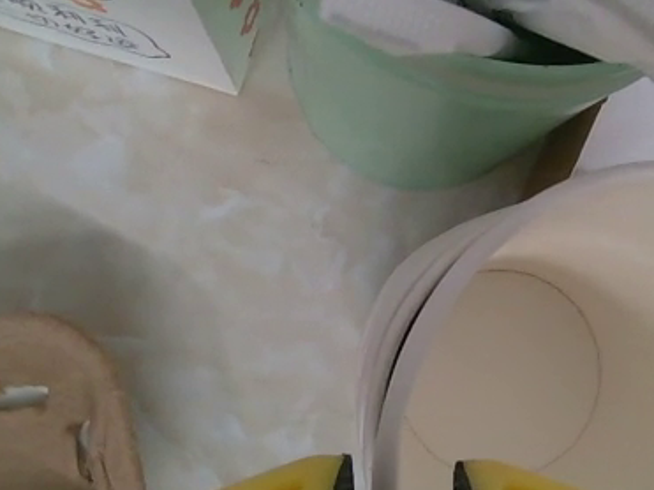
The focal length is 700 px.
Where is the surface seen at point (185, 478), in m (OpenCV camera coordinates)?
(-0.052, 0.088, 0.268)

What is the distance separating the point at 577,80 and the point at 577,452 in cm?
10.6

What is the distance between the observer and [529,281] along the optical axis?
18.3cm

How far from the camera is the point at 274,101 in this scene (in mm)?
276

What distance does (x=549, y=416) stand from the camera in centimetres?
18.5

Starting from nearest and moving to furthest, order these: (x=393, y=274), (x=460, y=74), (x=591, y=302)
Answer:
(x=460, y=74) < (x=591, y=302) < (x=393, y=274)

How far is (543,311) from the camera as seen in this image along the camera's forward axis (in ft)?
0.606

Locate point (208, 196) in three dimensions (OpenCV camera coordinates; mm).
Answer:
(-45, -19, 274)

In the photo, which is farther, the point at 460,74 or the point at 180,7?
the point at 180,7

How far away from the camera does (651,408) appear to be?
0.519ft

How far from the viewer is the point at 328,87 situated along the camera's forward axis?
0.598ft

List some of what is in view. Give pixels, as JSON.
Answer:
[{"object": "pale green cup", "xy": [429, 118]}]

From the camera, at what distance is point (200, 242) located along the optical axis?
273 millimetres

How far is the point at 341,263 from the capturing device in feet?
0.894

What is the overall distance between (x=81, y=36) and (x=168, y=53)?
0.036 metres

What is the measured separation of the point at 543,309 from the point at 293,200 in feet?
0.392

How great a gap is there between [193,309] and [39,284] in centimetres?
5.7

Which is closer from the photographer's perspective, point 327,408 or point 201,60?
point 201,60
